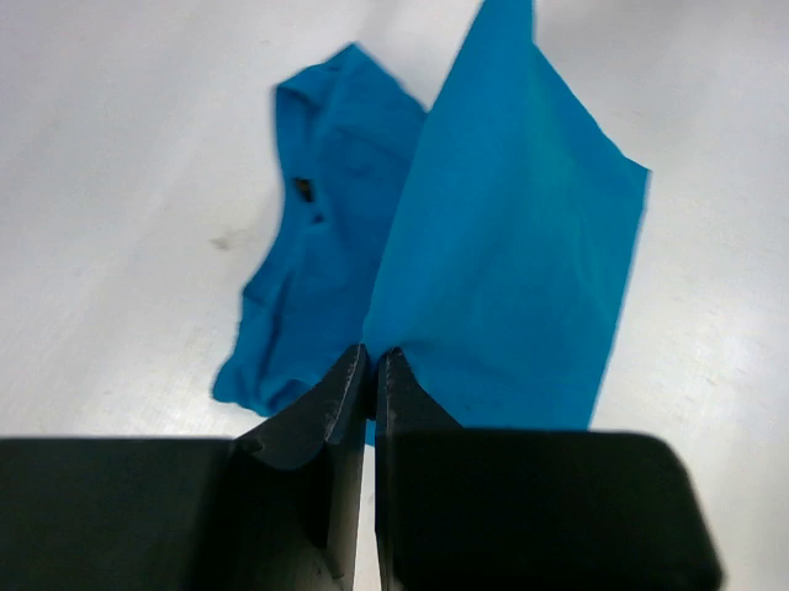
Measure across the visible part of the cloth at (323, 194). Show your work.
Physical size ≈ 24.0 cm
Endpoints: (260, 412), (364, 54)
Apparent size = sqrt((364 - 260)^2 + (412 - 54)^2) = 373 px
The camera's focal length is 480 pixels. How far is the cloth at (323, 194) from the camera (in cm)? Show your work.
Distance = focal length * physical size / apparent size = 480 * 24.0 / 373 = 30.9 cm
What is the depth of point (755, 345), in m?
0.331
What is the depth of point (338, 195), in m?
0.287
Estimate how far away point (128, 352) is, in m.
0.278
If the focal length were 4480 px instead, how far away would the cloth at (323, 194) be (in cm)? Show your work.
Distance = focal length * physical size / apparent size = 4480 * 24.0 / 373 = 288.3 cm
